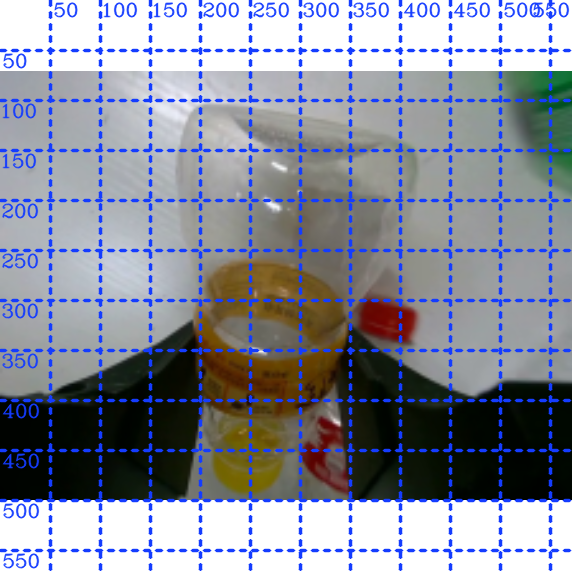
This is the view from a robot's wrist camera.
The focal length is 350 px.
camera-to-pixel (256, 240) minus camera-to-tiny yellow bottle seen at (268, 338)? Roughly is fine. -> by 83 mm
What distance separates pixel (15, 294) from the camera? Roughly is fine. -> Pixel (15, 294) sits about 196 mm away.
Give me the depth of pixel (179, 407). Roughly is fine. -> Roughly 106 mm from the viewpoint.
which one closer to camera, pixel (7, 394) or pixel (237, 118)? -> Pixel (237, 118) is closest.
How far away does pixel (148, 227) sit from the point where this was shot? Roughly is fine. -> Close to 188 mm.
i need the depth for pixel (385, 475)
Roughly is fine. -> The depth is 72 mm.
